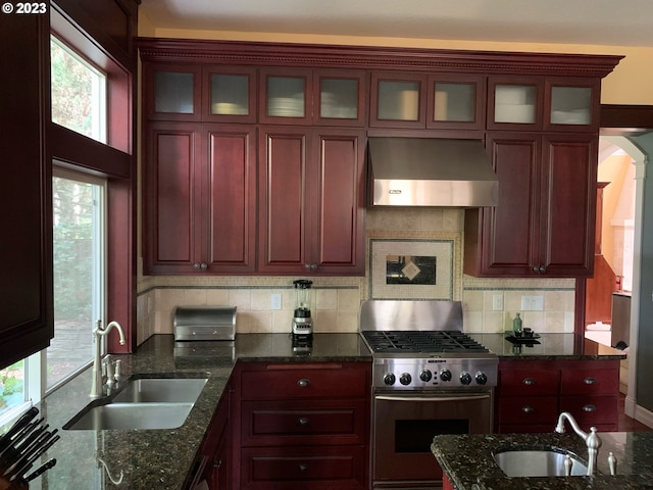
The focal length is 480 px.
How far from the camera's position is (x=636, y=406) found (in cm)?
410

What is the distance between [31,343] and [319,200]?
187 centimetres

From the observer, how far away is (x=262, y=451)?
274 cm

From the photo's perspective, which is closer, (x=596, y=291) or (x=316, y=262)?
(x=316, y=262)

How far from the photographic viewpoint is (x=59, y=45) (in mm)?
2094

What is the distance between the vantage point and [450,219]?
133 inches

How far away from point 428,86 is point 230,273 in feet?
5.52

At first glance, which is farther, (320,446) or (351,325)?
(351,325)

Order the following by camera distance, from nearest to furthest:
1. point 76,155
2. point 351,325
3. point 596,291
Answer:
1. point 76,155
2. point 351,325
3. point 596,291

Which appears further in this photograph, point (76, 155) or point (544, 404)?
point (544, 404)

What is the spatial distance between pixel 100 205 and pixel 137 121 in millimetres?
545

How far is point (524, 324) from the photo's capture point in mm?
3430

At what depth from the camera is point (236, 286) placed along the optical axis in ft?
10.8

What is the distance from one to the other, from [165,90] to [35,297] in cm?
183

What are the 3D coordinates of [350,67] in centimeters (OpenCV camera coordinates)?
(15, -108, 295)

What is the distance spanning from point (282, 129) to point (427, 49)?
39.1 inches

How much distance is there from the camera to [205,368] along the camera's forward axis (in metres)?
2.50

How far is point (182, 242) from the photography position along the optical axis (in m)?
2.95

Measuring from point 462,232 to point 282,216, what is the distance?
1.29 meters

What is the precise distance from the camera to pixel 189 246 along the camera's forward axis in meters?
2.95

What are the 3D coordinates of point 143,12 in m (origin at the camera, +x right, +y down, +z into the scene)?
(-1.11, -1.41, 2.93)

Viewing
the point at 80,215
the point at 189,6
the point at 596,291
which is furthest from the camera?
the point at 596,291

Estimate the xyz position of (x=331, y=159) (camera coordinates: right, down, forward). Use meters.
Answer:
(0.03, -0.52, 2.97)
